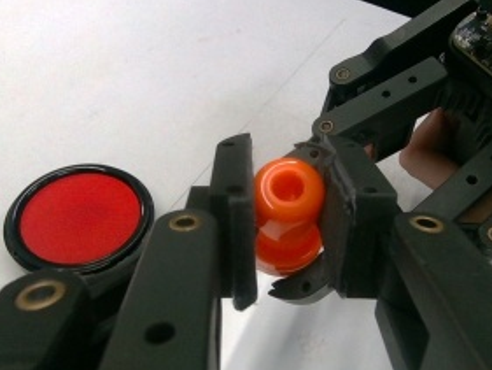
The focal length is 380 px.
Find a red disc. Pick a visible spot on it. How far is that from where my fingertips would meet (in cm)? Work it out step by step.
Where the fingertips would meet: pixel (275, 187), depth: about 10.8 cm
Red disc: pixel (83, 214), depth: about 18.7 cm
Ahead = object depth - fingertip depth = 18.7 - 10.8 = 7.9 cm
Right of the fingertips: about -9.1 cm
Down from the fingertips: about 1.0 cm
Straight-line distance = sqrt(ahead^2 + right^2 + down^2) = sqrt(7.9^2 + (-9.1)^2 + 1.0^2) = 12.1 cm
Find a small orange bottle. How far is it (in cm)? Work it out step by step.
Location: (288, 183)
Opposite edges: (289, 158), (289, 274)
Size in pixels = 274 - 158 = 116 px
Physical size: about 3.2 cm
Distance from the camera = focal length * physical size / size in pixels = 380 * 3.2 / 116 = 10.5 cm
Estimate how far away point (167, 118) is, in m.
0.258
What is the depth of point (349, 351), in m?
0.177
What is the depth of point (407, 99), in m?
0.129
